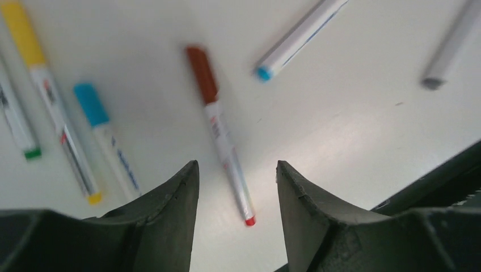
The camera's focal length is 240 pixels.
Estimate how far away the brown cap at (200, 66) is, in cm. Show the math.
Actual size ≈ 4.1 cm
Edge pixels: (193, 45), (213, 102)
Size in the image = √((213 − 193)² + (102 − 45)²) = 60 px
Depth = focal length × actual size ÷ size in the image = 240 × 4.1 ÷ 60 = 16.4 cm
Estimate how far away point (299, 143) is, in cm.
19.4
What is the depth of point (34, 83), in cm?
16.5
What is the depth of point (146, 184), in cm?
18.6
